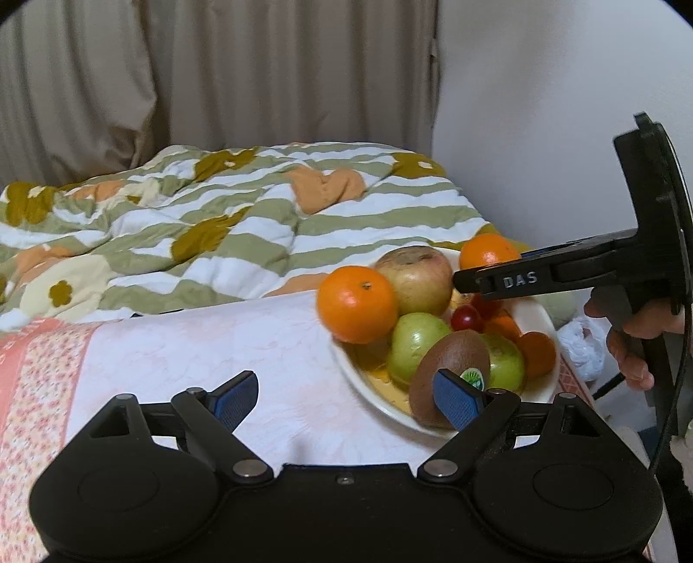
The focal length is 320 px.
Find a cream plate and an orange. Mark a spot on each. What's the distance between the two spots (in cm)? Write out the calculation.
Cream plate: pixel (528, 313), depth ≈ 27.8 cm
Orange: pixel (357, 299), depth ≈ 21.3 cm
Gap in the image plane ≈ 16.9 cm
Depth gap = 27.8 − 21.3 = 6.5 cm
Straight-line distance = √(gap in the image plane² + depth gap²) = √(16.9² + 6.5²) = 18.1 cm
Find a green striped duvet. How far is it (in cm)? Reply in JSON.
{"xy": [195, 227], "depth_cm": 68.8}
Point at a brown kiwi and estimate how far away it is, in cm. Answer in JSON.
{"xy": [460, 351], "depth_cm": 17.6}
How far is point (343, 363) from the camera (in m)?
0.224
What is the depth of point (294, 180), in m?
0.790
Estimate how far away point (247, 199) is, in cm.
78.5
